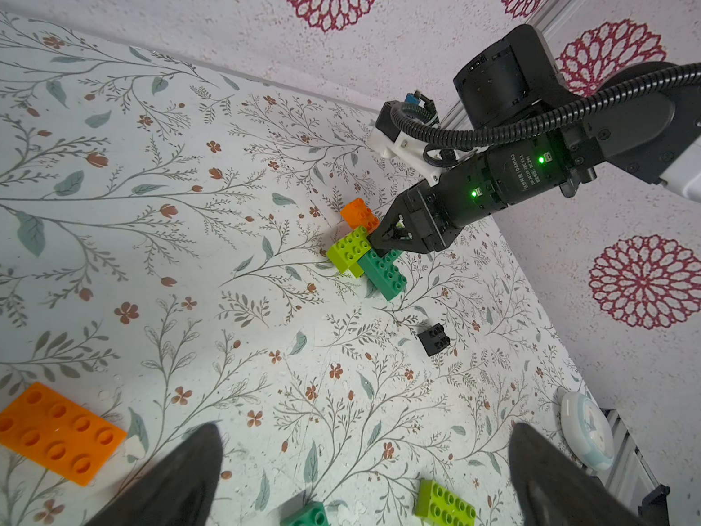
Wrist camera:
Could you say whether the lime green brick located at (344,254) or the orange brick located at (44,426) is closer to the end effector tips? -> orange brick
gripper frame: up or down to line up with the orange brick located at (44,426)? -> down
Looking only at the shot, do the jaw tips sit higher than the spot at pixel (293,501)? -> yes
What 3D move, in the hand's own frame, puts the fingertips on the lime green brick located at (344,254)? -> left: 32 mm; down: 66 mm; forward: 277 mm
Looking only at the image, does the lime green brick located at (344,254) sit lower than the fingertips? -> no
